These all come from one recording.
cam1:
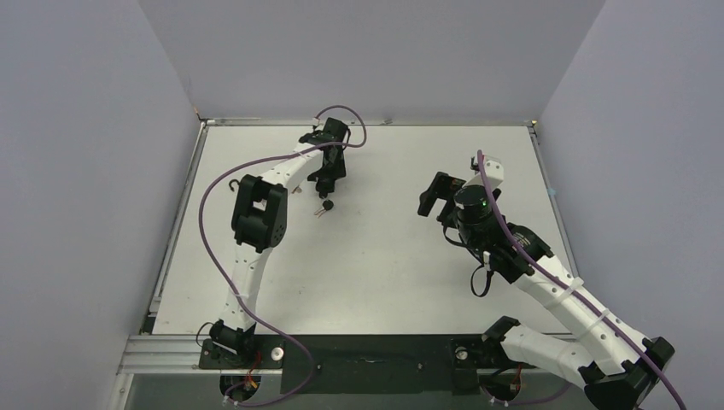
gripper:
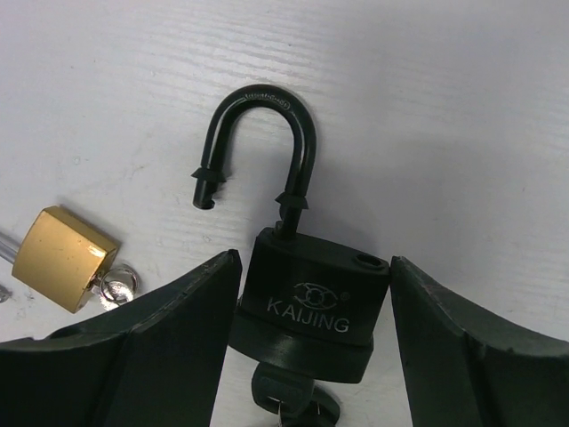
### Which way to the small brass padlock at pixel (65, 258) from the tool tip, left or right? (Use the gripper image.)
Hmm, left.

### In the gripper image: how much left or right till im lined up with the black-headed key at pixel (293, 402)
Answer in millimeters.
Probably 8 mm left.

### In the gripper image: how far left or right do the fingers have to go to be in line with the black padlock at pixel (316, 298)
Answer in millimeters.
It comes to 2 mm right.

